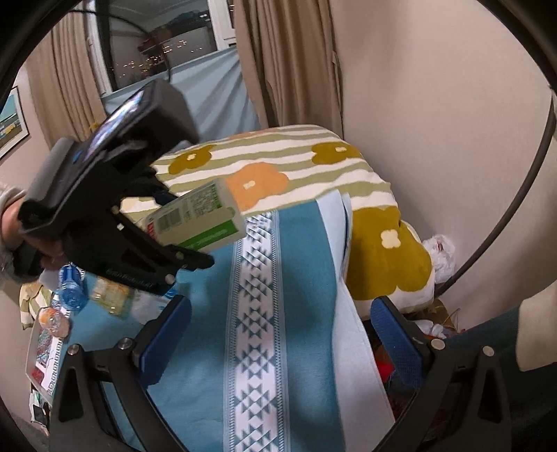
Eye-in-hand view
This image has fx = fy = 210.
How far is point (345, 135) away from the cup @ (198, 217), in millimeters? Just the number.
1291

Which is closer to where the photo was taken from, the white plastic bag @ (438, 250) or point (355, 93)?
white plastic bag @ (438, 250)

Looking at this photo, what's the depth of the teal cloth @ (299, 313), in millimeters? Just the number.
248

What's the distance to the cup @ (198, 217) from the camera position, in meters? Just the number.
0.164

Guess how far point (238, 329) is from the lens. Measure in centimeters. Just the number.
24.3

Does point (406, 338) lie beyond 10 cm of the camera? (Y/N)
N.

